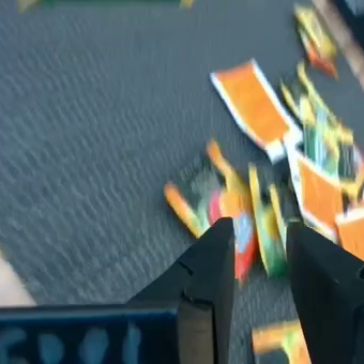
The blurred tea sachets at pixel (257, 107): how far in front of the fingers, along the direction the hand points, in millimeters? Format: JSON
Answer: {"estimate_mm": 204}
